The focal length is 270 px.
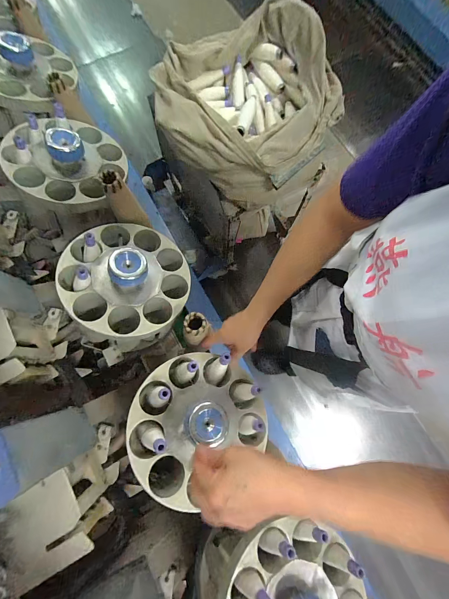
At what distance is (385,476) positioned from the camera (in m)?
0.292

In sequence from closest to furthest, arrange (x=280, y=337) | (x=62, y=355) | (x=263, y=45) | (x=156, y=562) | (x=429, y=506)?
(x=429, y=506) < (x=156, y=562) < (x=62, y=355) < (x=263, y=45) < (x=280, y=337)

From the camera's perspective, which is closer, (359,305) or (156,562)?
(359,305)

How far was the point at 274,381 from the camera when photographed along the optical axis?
125.7 cm

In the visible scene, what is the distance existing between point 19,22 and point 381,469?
4.372ft

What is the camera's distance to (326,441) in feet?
3.856

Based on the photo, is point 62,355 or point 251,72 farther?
point 251,72

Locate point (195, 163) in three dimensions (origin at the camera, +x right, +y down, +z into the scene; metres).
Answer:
(-0.085, -0.395, 0.774)

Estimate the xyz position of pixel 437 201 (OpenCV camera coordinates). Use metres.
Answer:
(0.169, -0.078, 0.212)

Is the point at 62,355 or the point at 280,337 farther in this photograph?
the point at 280,337

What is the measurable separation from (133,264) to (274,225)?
3.288 feet

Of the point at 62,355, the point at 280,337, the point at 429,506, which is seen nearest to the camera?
the point at 429,506

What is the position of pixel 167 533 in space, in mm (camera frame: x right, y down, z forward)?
(-125, 508, 578)

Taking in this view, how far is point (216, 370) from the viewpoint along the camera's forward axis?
1.797ft

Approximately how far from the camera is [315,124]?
75.4 cm

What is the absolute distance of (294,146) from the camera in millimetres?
750

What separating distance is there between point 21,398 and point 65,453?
0.702 ft

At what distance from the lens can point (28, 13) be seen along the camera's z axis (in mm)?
754

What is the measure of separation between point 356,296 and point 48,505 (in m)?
0.590

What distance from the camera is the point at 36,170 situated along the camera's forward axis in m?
0.575

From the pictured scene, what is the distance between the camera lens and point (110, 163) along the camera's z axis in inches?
25.65

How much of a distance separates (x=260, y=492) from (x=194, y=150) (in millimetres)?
763

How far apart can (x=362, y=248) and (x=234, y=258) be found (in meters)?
0.983
